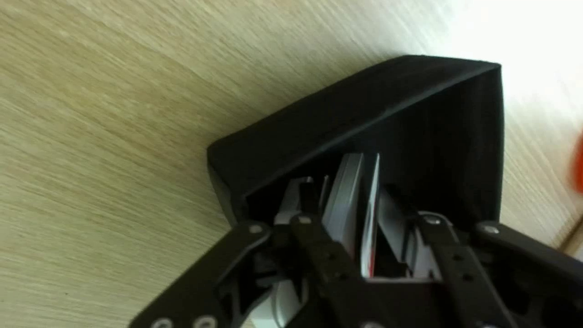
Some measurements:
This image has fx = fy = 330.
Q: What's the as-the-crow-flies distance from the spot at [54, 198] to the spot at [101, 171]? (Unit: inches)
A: 1 in.
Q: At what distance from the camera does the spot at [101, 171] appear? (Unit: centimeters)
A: 18 cm.
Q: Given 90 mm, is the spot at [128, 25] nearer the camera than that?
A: No.
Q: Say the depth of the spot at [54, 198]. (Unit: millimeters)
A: 176 mm.
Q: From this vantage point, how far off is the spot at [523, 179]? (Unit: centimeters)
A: 36 cm.
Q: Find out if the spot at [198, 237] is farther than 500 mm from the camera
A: No.
